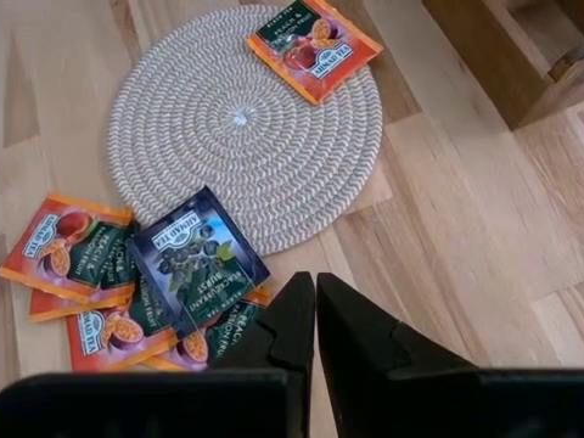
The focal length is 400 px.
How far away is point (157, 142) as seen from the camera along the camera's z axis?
0.916 feet

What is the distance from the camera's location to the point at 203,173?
0.882 ft

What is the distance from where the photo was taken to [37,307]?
251mm

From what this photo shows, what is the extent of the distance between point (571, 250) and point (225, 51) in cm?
26.7

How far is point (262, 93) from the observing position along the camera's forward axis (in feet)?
0.926

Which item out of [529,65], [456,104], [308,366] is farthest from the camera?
[456,104]

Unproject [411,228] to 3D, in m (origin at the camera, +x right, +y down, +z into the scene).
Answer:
(0.075, 0.006, 0.250)

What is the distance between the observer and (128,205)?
0.269 meters

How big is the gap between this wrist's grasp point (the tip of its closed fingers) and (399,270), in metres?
0.146

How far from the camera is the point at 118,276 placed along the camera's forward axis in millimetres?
248

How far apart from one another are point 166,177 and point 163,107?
0.187 feet

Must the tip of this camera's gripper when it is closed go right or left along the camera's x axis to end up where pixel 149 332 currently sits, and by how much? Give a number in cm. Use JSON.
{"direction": "left", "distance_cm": 9.4}

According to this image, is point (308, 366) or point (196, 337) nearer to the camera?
point (308, 366)

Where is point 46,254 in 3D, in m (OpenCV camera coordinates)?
(-0.163, 0.024, 0.255)

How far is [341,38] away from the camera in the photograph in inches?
11.15

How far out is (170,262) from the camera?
0.245 m

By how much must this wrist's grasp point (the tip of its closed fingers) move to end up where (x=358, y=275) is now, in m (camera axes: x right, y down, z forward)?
(0.033, 0.016, 0.135)

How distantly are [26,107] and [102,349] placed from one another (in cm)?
20.8

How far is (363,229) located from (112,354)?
0.173 meters

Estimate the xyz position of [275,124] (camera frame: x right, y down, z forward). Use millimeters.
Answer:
(-12, -65, 274)

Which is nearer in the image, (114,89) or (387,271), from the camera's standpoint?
(387,271)

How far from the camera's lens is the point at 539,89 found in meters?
0.226

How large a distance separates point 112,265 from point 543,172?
28.1 centimetres

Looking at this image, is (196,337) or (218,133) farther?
(218,133)

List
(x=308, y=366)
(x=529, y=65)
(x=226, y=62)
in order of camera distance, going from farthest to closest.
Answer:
(x=226, y=62)
(x=529, y=65)
(x=308, y=366)

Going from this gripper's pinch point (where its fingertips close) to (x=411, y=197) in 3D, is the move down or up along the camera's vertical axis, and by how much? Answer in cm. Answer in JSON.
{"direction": "up", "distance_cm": 3.2}

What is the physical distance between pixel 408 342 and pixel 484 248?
20.0 centimetres
